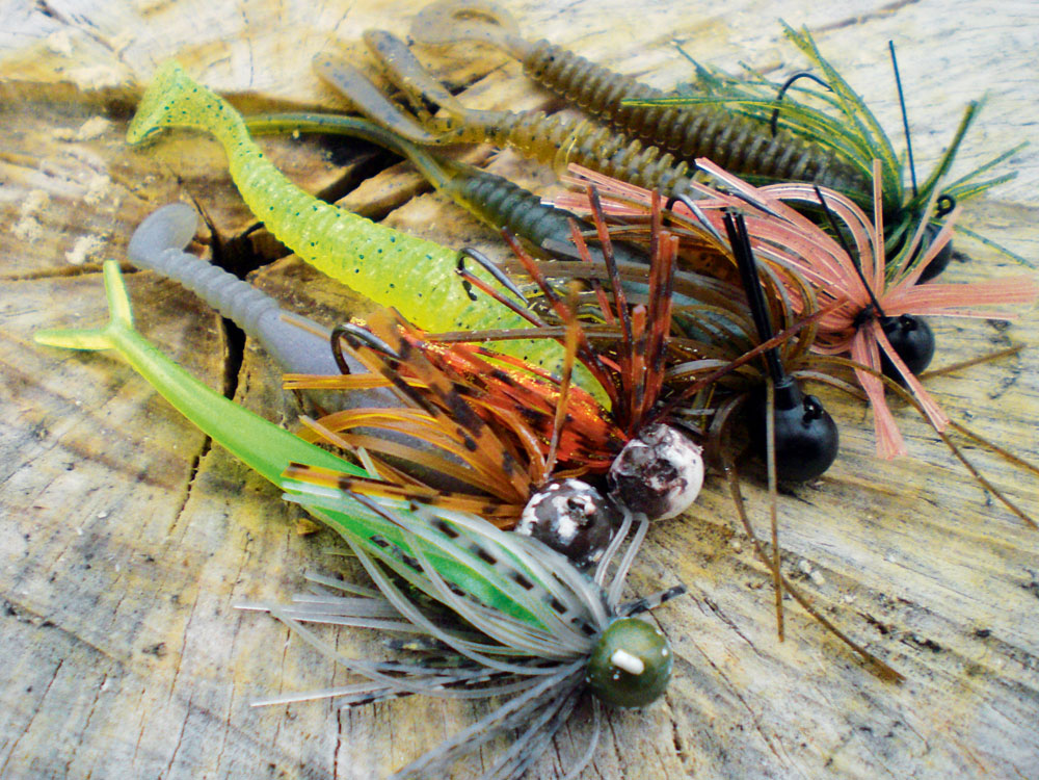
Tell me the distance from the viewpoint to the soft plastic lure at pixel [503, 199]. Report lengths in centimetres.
14.4cm.
